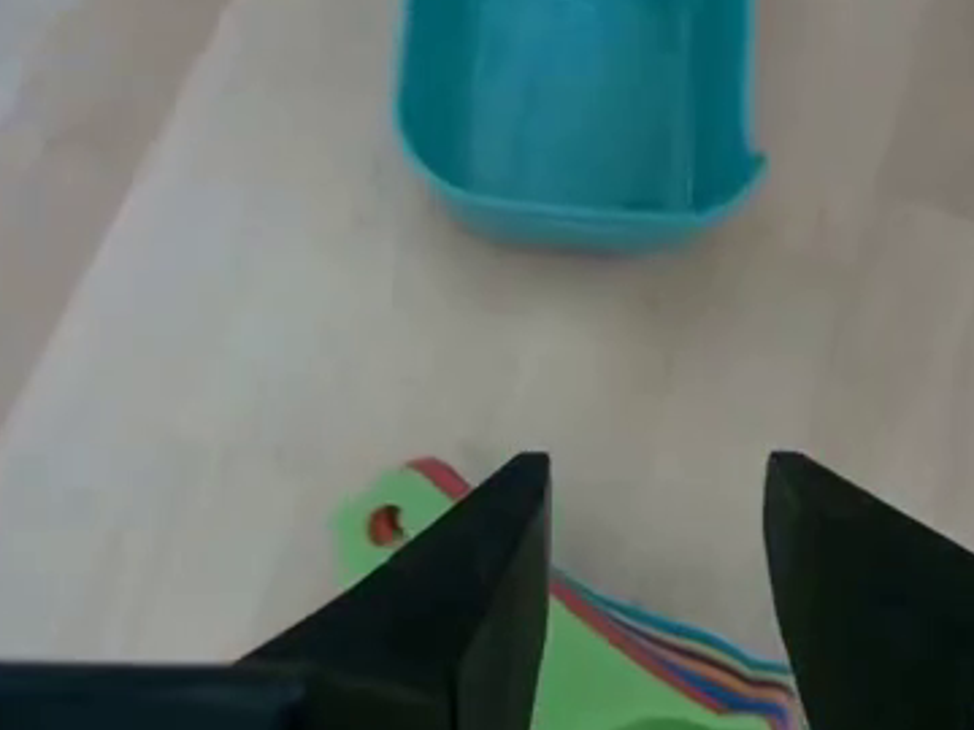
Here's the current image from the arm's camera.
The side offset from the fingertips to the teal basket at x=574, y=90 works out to 10 mm left.
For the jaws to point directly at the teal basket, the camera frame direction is up.
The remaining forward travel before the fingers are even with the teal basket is 220 mm.
